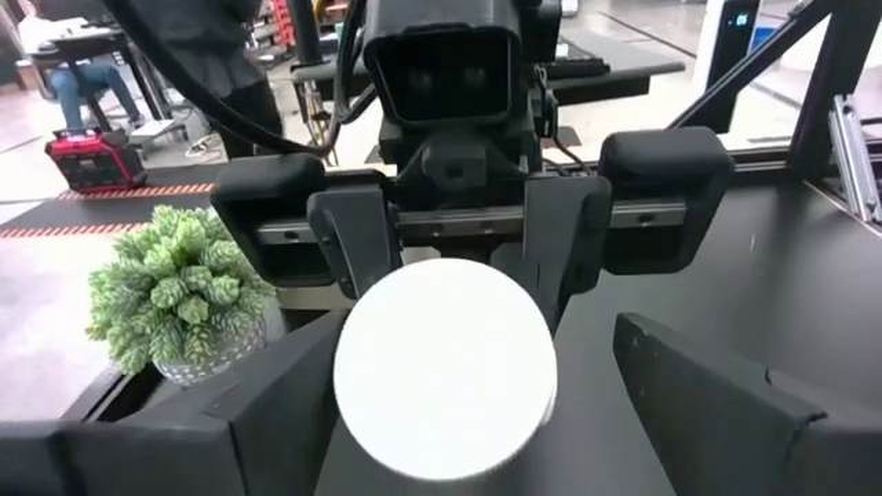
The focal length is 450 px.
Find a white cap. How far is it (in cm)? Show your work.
Position in the image: (445, 363)
Edges: (334, 369), (556, 369)
Apparent size = 556 - 334 = 222 px
Real size: about 4.4 cm
Depth = focal length * real size / apparent size = 450 * 4.4 / 222 = 8.9 cm
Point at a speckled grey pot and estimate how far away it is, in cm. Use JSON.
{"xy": [185, 374], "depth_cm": 35.6}
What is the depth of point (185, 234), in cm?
33.7
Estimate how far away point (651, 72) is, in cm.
88.4
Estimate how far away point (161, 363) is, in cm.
34.6
